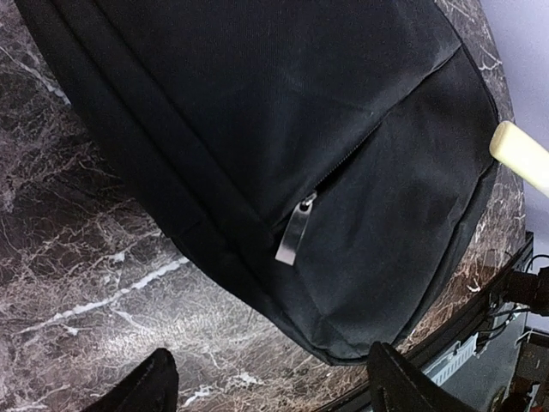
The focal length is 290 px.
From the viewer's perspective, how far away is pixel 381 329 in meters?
0.148

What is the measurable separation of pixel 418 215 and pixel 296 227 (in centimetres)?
9.2

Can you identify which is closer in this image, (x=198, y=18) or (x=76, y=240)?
(x=198, y=18)

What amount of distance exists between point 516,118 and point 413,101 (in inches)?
21.76

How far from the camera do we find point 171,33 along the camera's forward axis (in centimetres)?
10.5

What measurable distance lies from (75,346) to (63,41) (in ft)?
0.668

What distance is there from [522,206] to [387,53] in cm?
61.7

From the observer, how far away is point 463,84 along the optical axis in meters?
0.196

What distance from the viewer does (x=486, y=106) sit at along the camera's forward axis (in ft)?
0.688

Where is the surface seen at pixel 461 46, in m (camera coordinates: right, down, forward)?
(0.171, -0.141, 0.194)

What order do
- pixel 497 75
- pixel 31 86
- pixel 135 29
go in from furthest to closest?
pixel 497 75 > pixel 31 86 > pixel 135 29

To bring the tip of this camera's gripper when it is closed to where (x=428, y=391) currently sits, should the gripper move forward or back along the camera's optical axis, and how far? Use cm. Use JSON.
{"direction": "back", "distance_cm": 3.5}

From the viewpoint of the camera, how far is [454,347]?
36.6 cm

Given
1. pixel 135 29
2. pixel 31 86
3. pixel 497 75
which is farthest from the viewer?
pixel 497 75

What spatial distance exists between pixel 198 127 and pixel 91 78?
5.3 centimetres

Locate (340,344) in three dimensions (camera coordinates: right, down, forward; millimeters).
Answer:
(39, 73, 141)

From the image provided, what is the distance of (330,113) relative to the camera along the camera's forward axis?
123mm

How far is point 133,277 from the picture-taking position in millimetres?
194

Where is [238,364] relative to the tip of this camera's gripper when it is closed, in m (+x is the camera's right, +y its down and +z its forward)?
(-0.027, 0.081, 0.135)

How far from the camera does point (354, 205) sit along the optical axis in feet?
0.491

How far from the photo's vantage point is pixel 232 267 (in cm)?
12.4

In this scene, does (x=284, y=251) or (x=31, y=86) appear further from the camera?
(x=31, y=86)

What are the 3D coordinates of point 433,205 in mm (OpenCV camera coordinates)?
(112, -1, 177)

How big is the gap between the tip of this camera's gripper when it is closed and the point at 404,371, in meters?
0.044

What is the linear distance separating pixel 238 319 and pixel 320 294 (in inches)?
4.38

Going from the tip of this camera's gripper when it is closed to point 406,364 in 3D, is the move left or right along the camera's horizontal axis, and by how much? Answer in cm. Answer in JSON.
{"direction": "right", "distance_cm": 3.9}

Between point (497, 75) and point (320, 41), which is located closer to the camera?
point (320, 41)
